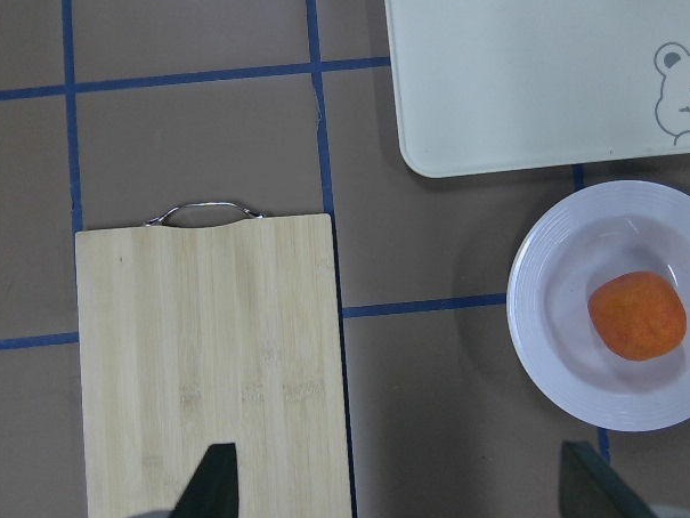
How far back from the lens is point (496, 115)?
About 20.1 inches
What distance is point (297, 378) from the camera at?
About 19.3 inches
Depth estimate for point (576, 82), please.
About 20.1 inches
